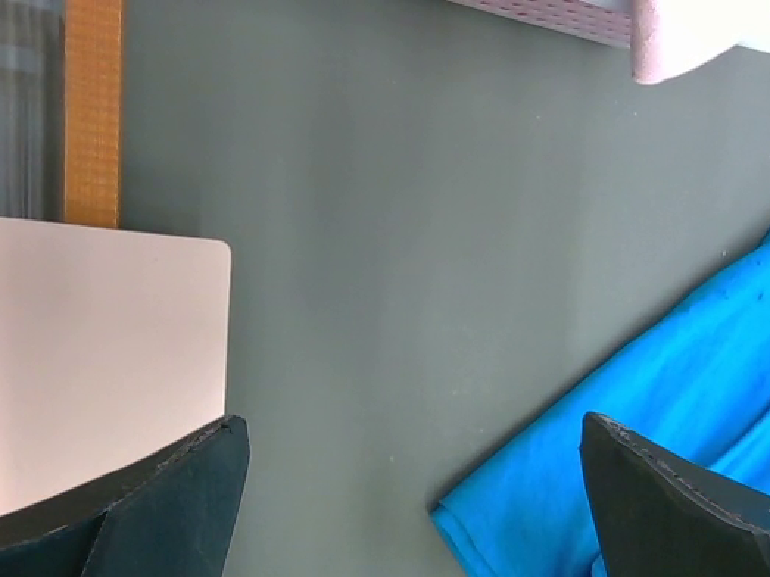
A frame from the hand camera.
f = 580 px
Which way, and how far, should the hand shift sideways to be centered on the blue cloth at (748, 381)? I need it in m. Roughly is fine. 0.22 right
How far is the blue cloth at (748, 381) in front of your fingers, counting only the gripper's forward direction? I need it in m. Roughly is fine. 0.15
